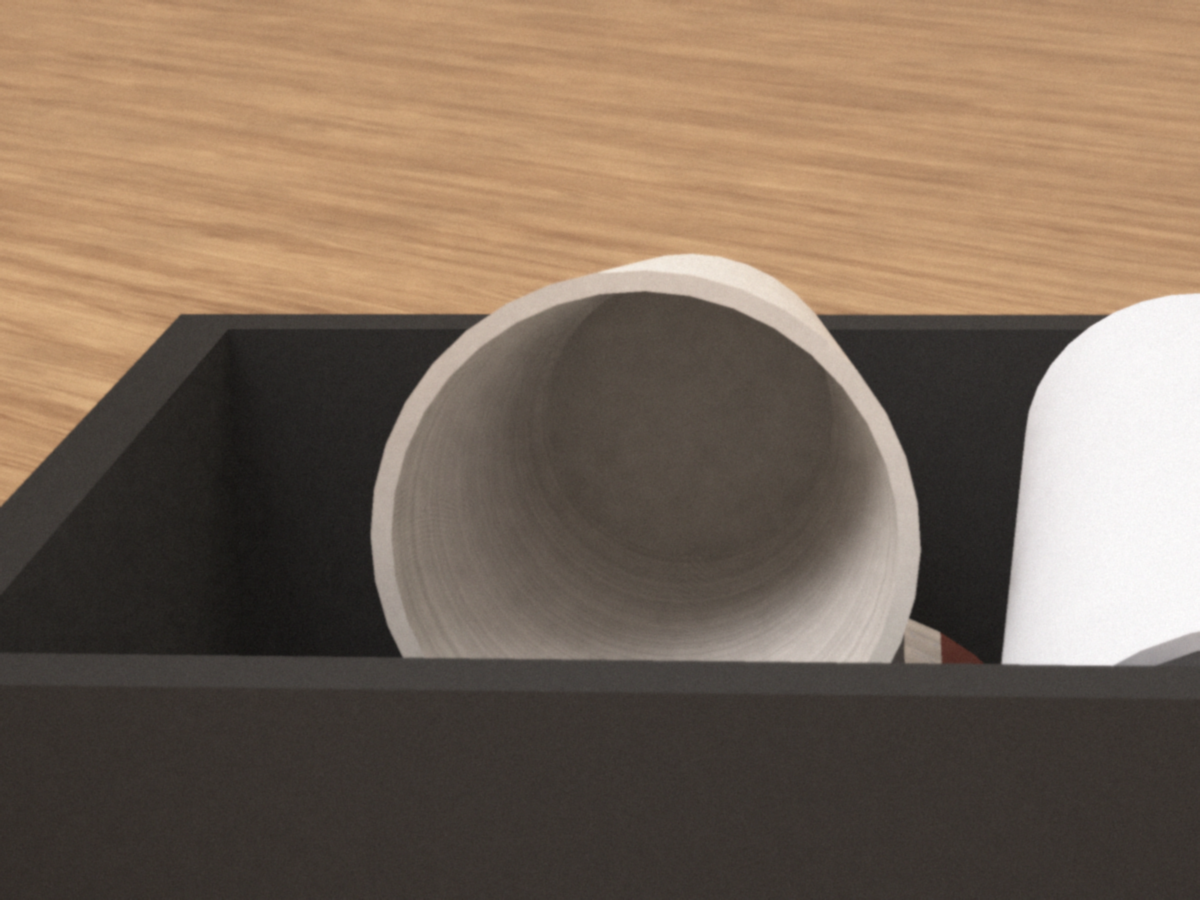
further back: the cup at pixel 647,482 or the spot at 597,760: the cup at pixel 647,482
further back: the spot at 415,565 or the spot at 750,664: the spot at 415,565
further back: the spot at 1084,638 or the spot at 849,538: the spot at 849,538
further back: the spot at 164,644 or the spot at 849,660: the spot at 164,644
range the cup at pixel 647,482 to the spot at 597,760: 148 mm
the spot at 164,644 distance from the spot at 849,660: 133 mm
